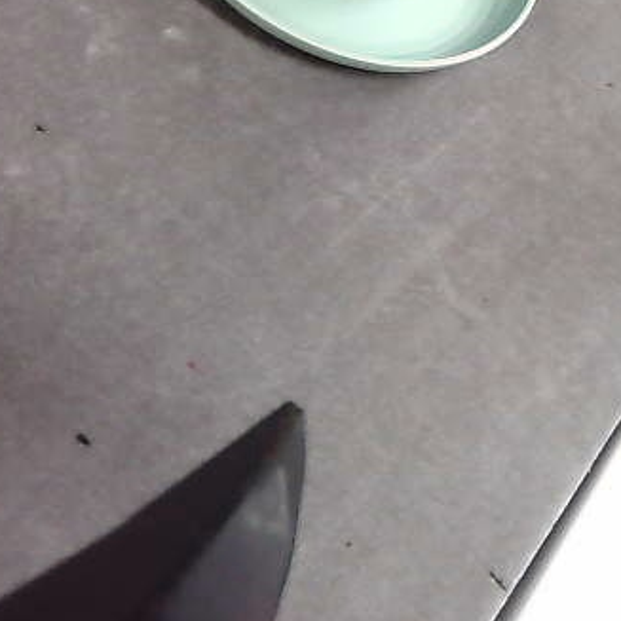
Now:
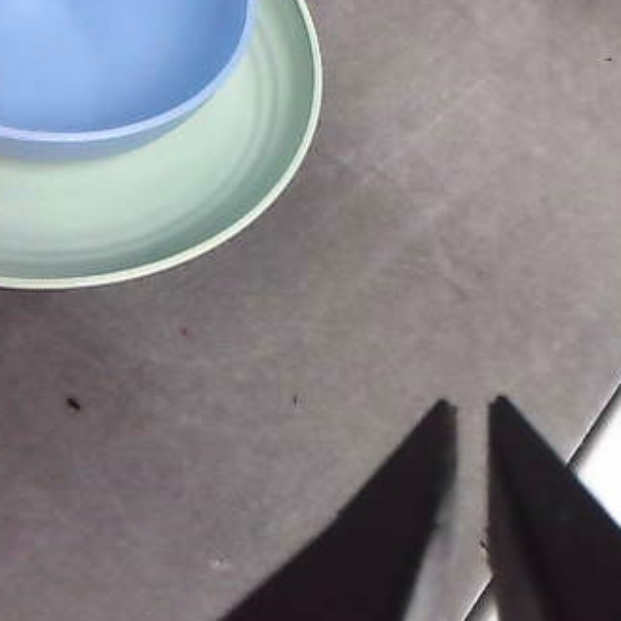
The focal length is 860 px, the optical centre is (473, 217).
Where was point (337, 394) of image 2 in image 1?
[344, 424]
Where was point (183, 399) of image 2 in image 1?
[191, 433]
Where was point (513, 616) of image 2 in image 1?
on the gripper
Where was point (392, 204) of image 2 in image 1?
[396, 233]
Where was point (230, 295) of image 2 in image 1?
[237, 327]
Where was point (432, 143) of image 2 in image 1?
[435, 172]
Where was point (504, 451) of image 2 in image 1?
on the gripper
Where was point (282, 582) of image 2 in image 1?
on the gripper
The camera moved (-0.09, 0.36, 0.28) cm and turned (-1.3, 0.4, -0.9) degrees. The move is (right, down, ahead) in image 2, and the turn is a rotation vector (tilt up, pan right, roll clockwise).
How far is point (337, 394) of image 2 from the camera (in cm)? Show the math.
Match in image 1: (344, 424)
Lens distortion: small
Without the rotation = (344, 424) rotated by (1.3, -0.4, 0.9) degrees = (335, 402)
Parallax in y = 402 − 394 = 8 px, too small to triangulate
Estimated depth ≈ 33.2 cm
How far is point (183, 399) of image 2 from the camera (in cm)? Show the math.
Match in image 1: (191, 433)
Lens distortion: small
Without the rotation = (191, 433) rotated by (1.3, -0.4, 0.9) degrees = (183, 408)
Parallax in y = 408 − 399 = 9 px, too small to triangulate
Estimated depth ≈ 30.7 cm
